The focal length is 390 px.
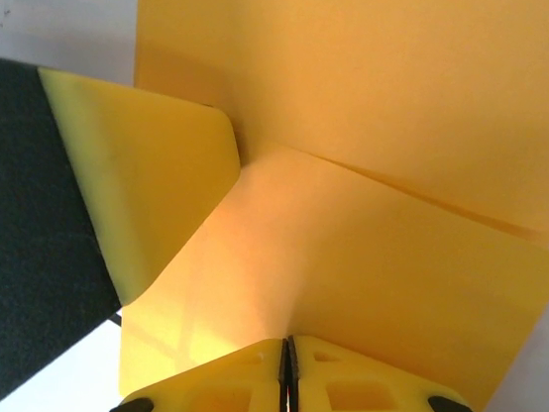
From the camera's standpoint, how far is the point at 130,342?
0.401ft

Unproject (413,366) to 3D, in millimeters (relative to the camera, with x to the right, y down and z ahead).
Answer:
(29, 34, 80)

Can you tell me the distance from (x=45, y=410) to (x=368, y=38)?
0.180 meters

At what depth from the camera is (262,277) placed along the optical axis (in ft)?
0.307

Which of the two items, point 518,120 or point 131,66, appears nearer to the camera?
point 518,120

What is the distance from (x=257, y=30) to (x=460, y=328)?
0.236ft

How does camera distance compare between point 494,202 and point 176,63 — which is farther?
point 176,63

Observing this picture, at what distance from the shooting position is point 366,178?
77 millimetres

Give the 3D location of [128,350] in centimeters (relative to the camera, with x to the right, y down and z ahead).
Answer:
(-4.6, 4.6, 12.4)

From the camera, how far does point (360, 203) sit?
78mm

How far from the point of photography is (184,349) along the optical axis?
111 millimetres

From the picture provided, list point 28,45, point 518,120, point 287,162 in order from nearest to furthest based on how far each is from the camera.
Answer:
point 518,120 → point 287,162 → point 28,45

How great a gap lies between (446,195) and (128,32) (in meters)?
0.083

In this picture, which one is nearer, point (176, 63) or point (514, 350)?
point (514, 350)

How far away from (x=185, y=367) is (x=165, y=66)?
82 millimetres

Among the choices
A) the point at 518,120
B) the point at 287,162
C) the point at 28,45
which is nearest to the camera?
the point at 518,120

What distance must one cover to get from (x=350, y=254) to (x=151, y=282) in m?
0.041

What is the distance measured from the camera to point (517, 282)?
0.068 metres

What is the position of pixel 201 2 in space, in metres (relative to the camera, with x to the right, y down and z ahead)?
(-0.016, -0.044, 0.085)

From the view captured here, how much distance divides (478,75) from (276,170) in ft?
0.137

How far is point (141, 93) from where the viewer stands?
0.196 feet

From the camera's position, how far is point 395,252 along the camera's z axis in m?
0.077

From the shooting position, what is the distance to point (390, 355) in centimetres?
8.2
